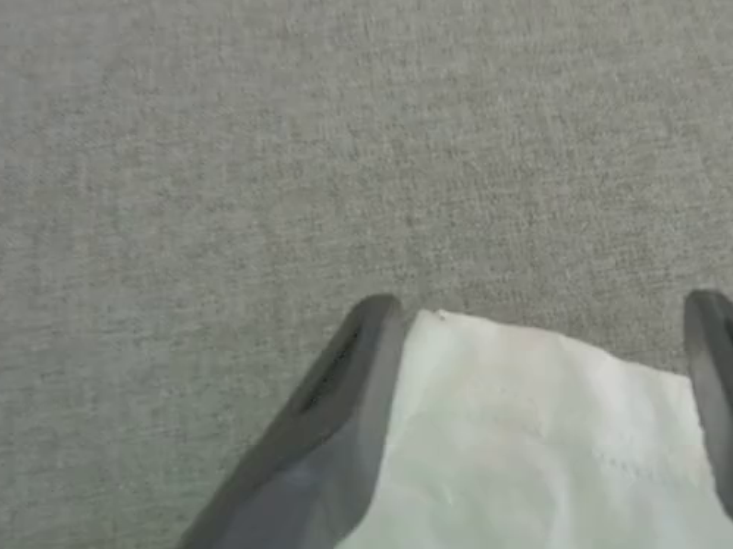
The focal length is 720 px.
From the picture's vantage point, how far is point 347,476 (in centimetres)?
8.5

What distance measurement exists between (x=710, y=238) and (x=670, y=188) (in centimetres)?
1.3

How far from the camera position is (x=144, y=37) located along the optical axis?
165 mm

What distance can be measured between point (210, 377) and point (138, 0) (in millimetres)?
88

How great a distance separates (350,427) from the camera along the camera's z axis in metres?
0.086

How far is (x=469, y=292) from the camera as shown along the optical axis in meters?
0.135

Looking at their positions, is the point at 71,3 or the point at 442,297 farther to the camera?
the point at 71,3

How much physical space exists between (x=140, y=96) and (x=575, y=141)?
0.090 meters

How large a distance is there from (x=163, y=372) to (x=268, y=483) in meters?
0.069

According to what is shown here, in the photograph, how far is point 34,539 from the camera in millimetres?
139

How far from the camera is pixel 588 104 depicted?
141mm

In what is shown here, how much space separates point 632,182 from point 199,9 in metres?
0.101

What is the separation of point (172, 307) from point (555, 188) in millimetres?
77

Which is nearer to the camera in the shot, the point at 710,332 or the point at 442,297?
the point at 710,332

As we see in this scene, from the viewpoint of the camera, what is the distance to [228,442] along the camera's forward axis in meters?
0.137

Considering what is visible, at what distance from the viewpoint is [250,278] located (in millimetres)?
144

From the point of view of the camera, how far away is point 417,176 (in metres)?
0.143

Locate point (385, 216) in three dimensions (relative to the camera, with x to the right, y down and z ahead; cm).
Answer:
(0.4, -1.2, 14.2)

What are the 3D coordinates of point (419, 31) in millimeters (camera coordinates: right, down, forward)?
(11, -52, 154)

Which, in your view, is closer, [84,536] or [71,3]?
[84,536]

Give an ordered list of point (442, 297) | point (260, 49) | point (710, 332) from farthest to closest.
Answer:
point (260, 49) > point (442, 297) > point (710, 332)

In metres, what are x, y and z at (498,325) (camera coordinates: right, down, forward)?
(0.023, 0.009, 0.124)

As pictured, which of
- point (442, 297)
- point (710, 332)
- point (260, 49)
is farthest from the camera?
point (260, 49)
